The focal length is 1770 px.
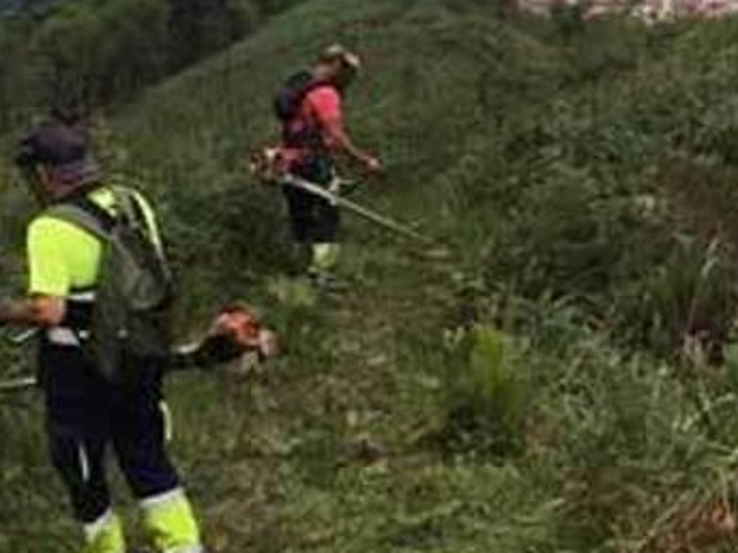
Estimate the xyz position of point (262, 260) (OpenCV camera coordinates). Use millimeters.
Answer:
(-749, -114, 12427)

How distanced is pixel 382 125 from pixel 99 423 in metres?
11.6

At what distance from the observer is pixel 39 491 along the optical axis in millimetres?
7746

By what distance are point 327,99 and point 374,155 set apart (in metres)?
4.53

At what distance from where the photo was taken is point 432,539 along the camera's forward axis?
6.80 metres

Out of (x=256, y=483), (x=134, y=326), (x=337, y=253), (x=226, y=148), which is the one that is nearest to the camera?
(x=134, y=326)

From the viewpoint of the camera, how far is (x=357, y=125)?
60.0 ft

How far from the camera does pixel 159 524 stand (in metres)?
6.67

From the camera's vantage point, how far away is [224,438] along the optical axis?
8751mm

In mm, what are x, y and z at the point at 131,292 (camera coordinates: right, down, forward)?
(-883, 60, 6534)

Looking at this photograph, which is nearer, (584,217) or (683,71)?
(584,217)

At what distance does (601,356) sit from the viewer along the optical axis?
24.7 feet

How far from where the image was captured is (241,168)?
13326 millimetres

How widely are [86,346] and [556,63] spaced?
1390cm

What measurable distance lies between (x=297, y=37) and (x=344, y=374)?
37318 mm

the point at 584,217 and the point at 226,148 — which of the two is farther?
the point at 226,148

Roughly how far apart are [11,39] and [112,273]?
55.9 m

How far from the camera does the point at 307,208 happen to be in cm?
1236

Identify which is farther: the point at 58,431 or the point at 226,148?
the point at 226,148

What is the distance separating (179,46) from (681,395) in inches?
2397

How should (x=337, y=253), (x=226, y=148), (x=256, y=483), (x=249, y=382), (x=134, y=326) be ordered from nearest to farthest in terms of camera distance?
(x=134, y=326) < (x=256, y=483) < (x=249, y=382) < (x=337, y=253) < (x=226, y=148)

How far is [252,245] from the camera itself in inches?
495

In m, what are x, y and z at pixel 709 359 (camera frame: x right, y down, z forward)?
(1.71, 0.42, 9.10)
